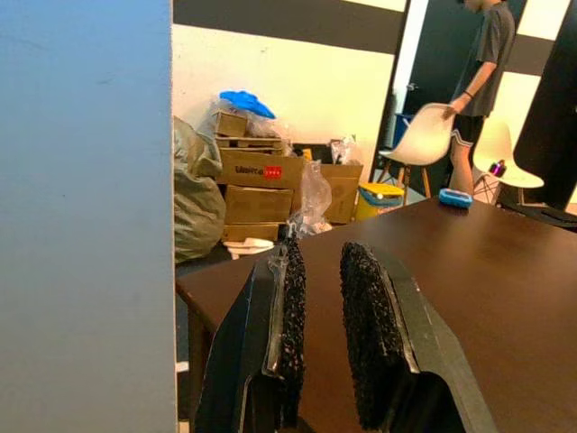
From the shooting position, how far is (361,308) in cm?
8.3

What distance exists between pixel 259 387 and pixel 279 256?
0.036 m

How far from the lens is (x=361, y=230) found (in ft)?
2.124

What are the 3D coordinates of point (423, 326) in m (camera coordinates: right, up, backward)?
(0.027, -0.023, -0.073)

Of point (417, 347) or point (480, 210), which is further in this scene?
point (480, 210)

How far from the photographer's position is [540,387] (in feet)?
1.081

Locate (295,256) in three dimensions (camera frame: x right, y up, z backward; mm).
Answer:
(2, -12, -96)

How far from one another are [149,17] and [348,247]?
189mm

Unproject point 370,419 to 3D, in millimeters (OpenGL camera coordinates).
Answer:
(17, -42, -75)

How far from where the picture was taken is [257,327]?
0.073 m

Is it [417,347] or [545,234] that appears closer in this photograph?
[417,347]

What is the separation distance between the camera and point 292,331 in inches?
2.90

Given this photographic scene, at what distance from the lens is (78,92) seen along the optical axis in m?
0.211

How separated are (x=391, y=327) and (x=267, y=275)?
30 mm

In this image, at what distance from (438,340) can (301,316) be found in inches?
1.09

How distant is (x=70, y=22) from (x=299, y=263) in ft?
0.652

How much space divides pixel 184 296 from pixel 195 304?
2.3 cm

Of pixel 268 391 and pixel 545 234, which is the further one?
pixel 545 234

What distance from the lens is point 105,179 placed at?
232 mm

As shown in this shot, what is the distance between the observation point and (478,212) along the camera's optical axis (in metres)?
0.865

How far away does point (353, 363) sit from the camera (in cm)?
8.5
